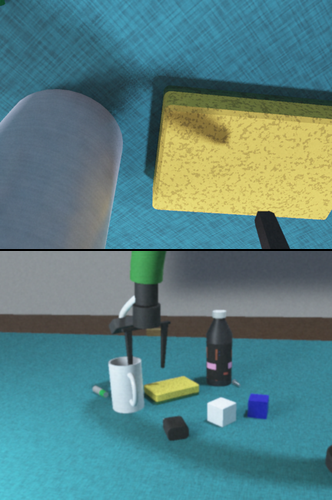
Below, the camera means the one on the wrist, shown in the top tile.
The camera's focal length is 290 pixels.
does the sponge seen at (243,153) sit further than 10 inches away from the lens No
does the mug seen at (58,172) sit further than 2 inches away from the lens Yes
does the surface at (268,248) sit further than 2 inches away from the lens Yes
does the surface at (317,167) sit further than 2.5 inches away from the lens Yes
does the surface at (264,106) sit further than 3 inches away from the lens Yes
